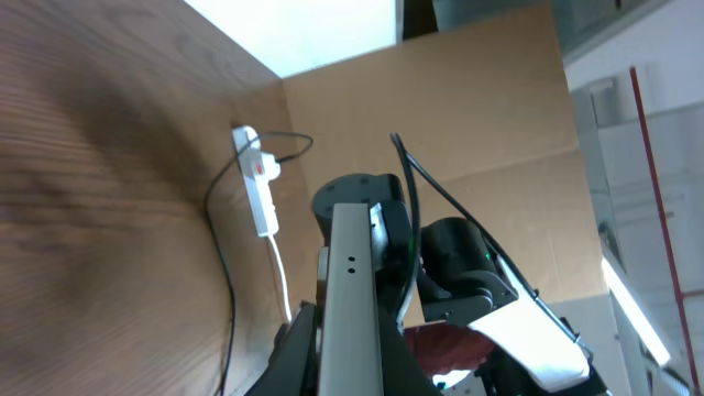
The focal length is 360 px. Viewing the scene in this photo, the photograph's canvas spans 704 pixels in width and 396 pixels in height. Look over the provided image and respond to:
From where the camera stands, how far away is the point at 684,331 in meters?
3.250

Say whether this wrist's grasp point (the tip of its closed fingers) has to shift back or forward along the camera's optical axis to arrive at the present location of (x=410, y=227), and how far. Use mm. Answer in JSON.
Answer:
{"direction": "forward", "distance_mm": 169}

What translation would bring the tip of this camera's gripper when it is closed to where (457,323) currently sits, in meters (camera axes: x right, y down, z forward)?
(0.080, 0.063, 0.180)

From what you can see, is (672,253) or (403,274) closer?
(403,274)

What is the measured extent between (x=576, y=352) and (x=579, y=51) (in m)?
3.130

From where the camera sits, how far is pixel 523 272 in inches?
40.49

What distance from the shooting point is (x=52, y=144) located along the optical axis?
0.299 metres

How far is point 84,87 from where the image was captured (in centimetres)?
34.5

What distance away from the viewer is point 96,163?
0.339 m

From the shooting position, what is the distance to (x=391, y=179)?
0.279 m

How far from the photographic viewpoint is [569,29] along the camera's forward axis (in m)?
3.069

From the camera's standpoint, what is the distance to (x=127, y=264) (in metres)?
0.348

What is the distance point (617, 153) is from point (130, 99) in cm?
394.7

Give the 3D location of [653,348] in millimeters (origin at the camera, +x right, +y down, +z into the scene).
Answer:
(2480, 1240, 2934)

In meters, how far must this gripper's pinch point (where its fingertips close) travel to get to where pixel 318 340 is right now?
0.021

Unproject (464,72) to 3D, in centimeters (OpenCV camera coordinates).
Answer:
(31.0, -35.7, 100.6)

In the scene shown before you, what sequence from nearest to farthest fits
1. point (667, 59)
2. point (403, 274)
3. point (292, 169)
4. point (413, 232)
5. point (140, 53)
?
1. point (413, 232)
2. point (403, 274)
3. point (140, 53)
4. point (292, 169)
5. point (667, 59)

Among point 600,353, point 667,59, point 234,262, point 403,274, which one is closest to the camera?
point 403,274

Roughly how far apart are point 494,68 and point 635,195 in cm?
318.2

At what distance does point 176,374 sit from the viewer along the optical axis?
0.381 meters

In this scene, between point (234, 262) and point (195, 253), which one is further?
point (234, 262)

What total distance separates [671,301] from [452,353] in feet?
13.655

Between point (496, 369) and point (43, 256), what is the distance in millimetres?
463

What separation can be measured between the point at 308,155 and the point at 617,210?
3429mm

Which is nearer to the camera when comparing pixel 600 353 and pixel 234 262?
pixel 234 262

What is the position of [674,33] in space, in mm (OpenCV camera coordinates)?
(2458, -1268, 2724)

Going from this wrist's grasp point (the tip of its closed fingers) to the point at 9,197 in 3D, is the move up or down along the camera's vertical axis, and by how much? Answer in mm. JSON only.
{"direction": "up", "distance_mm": 35}
